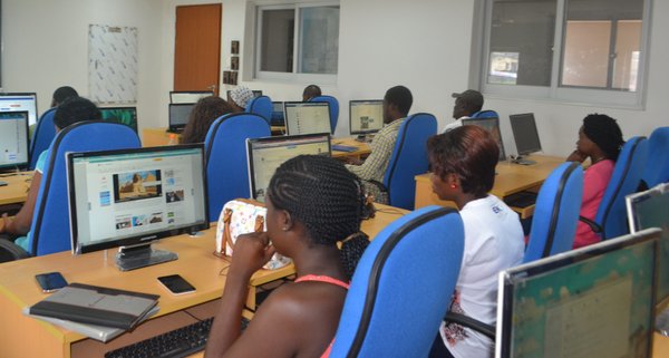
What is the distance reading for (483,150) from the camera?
6.80ft

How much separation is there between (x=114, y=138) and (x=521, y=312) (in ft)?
6.60

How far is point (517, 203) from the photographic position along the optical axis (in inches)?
161

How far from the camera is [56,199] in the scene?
2283 mm

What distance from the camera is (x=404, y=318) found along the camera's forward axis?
1133mm

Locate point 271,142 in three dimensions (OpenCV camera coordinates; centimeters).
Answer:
(-27, -16, 268)

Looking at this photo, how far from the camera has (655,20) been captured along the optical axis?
5.17 meters

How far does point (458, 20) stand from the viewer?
6.28 metres

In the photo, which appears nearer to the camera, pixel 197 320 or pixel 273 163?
pixel 197 320

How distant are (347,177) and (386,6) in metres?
5.88

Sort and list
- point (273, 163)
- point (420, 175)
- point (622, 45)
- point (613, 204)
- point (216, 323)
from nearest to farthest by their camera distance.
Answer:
point (216, 323)
point (273, 163)
point (613, 204)
point (420, 175)
point (622, 45)

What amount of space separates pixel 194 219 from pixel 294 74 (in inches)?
254

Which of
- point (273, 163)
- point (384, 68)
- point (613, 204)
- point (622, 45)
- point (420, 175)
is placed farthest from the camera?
point (384, 68)

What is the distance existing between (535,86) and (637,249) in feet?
17.4

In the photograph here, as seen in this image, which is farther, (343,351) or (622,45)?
(622,45)

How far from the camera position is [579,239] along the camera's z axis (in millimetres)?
3389

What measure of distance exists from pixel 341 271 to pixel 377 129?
5320 mm

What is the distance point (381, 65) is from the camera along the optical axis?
7039 millimetres

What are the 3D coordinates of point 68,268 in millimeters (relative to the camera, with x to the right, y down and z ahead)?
(-864, 290, 2000)

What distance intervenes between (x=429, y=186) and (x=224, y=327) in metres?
2.67

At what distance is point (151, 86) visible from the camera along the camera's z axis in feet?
31.7

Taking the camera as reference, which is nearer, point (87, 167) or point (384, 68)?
point (87, 167)

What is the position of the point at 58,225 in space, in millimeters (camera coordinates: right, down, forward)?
(-1046, 177, 2332)
